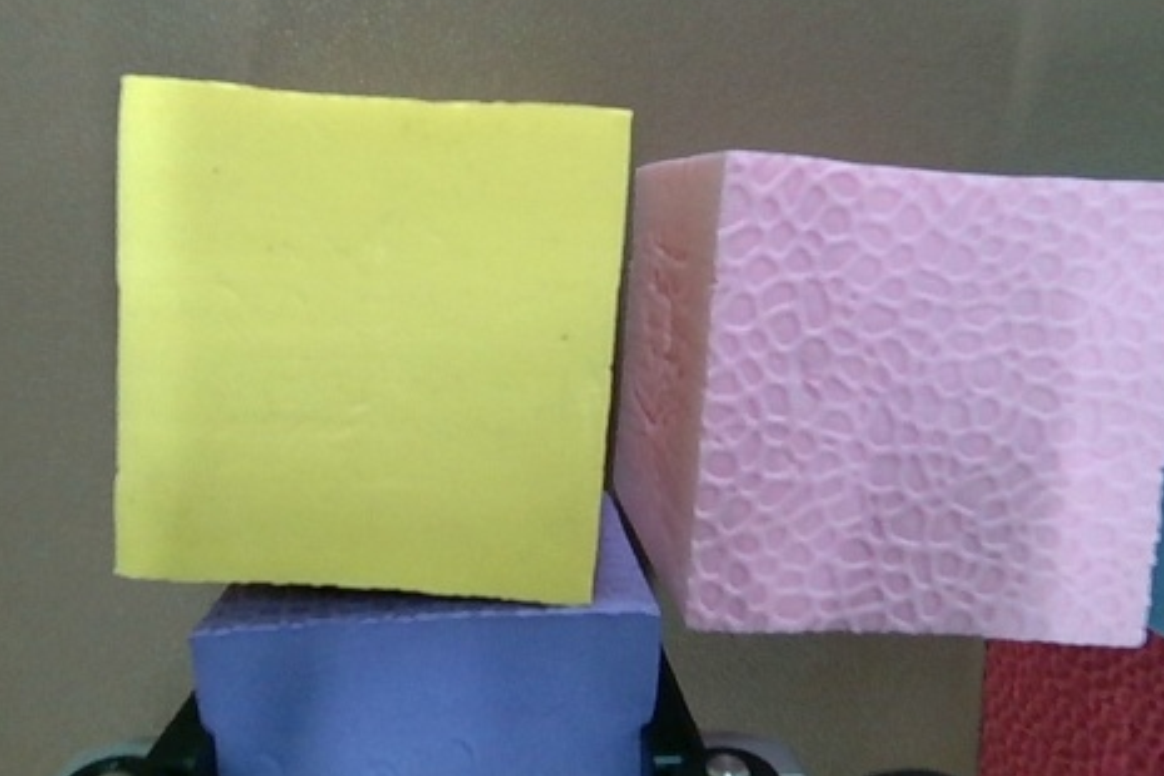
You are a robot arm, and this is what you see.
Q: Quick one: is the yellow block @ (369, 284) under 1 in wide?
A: No
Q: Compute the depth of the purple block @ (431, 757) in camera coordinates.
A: Roughly 4.9 in
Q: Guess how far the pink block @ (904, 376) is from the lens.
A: Roughly 4.6 in
